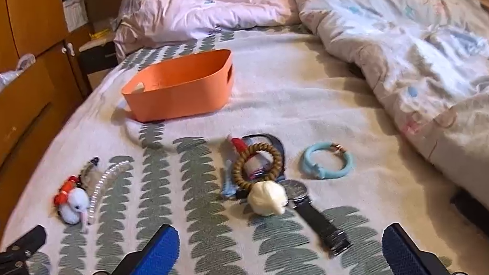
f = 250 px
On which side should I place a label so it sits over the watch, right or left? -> right
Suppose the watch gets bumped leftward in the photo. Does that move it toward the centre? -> yes
